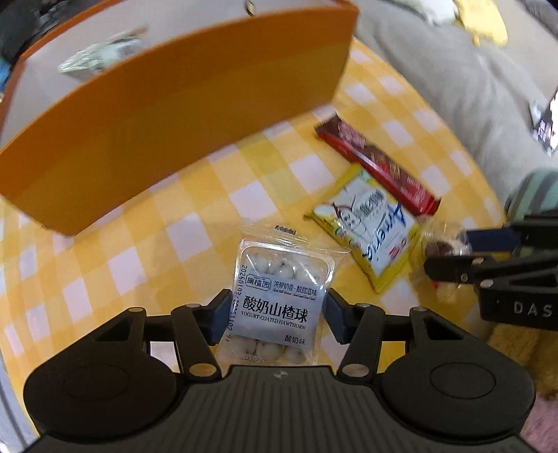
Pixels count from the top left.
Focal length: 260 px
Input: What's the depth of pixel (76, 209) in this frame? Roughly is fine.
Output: approx. 16 cm
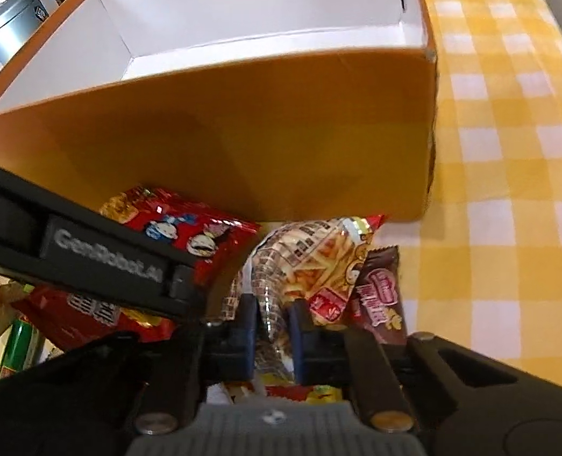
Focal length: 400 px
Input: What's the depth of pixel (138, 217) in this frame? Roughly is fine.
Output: approx. 22 cm
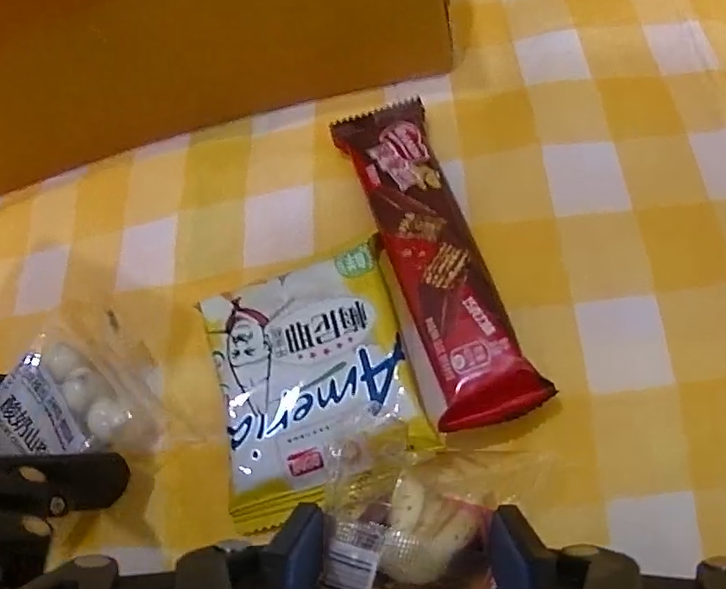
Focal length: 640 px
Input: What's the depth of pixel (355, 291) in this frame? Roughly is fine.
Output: approx. 20 cm
